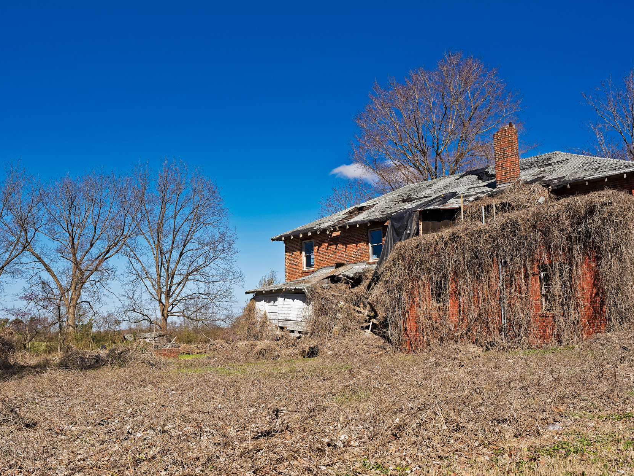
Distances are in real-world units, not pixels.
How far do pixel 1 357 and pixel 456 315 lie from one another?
1426cm

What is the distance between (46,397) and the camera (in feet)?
30.4

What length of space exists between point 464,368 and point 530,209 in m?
5.90

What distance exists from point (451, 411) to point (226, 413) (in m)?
2.91

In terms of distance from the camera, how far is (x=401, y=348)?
15743 mm

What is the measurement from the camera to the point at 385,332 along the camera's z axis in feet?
55.5

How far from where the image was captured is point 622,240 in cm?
1231

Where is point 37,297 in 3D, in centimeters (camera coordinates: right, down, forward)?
(-1581, 337, 3030)

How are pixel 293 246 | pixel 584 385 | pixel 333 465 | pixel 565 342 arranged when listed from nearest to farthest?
1. pixel 333 465
2. pixel 584 385
3. pixel 565 342
4. pixel 293 246

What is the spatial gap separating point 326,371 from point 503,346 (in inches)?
208

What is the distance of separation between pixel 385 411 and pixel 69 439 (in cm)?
375

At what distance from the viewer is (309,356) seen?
56.4ft

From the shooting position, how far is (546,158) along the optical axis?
68.1ft

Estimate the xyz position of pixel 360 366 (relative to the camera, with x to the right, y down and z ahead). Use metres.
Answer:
(1.00, 2.93, 11.80)

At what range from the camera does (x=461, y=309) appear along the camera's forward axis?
48.6ft

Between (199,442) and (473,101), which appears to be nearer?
(199,442)

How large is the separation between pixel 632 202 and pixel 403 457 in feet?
34.3

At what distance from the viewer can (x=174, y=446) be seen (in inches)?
217

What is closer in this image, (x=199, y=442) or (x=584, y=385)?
(x=199, y=442)

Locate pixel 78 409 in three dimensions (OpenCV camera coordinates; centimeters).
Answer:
(-345, 249, 770)

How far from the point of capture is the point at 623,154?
1200 inches

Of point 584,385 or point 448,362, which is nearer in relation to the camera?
point 584,385

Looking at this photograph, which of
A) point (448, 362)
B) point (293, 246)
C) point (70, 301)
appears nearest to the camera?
point (448, 362)
